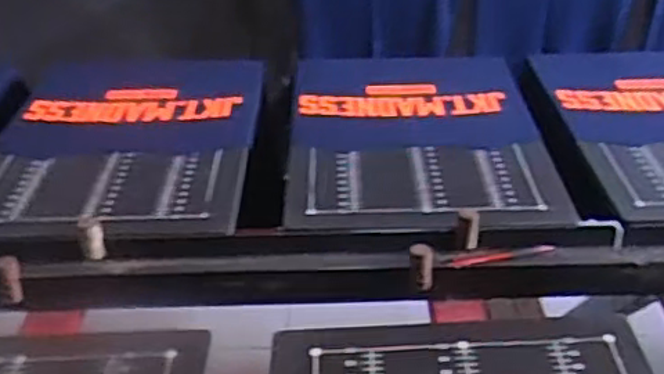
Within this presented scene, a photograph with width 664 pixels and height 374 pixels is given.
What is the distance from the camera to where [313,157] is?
1209mm

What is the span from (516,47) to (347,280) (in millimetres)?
1095

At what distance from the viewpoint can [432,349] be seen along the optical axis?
861mm

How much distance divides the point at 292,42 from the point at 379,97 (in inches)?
26.45

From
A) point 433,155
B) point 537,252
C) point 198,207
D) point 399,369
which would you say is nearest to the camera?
point 399,369

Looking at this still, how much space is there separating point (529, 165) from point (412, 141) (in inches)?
7.28

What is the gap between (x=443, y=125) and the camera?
130.0 cm

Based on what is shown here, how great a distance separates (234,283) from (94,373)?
0.693ft

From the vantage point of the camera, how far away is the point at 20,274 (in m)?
0.930

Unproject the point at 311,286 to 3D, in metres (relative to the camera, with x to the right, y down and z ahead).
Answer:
(-0.024, 0.120, 0.989)

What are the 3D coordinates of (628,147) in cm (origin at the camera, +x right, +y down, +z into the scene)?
(44.8, -6.0, 121.1)

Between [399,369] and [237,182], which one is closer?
[399,369]

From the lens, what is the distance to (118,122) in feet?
4.401

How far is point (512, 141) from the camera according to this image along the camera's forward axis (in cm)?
123.7

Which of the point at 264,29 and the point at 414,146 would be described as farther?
the point at 264,29

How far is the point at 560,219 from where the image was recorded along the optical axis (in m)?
1.049

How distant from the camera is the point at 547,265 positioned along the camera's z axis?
0.965 meters

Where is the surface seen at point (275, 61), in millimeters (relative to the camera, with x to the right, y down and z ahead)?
(-139, -311, 2030)

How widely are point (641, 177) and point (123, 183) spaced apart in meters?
0.733

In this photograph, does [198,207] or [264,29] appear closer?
[198,207]

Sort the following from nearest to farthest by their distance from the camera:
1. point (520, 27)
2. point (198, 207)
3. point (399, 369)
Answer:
point (399, 369) < point (198, 207) < point (520, 27)

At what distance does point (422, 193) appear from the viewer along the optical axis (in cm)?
110.5

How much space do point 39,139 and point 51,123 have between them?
0.056 metres
